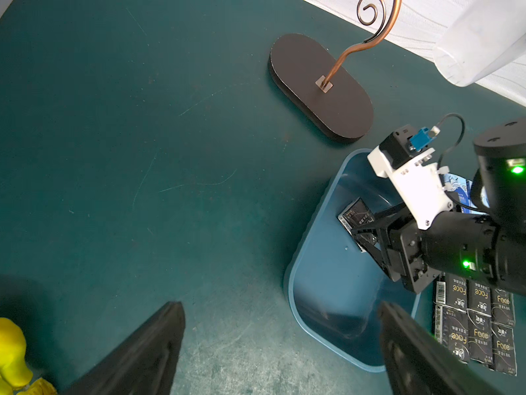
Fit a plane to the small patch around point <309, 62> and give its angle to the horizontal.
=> About 1°
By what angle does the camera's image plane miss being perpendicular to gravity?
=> About 17°
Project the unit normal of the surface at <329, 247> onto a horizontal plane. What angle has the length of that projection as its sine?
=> About 1°
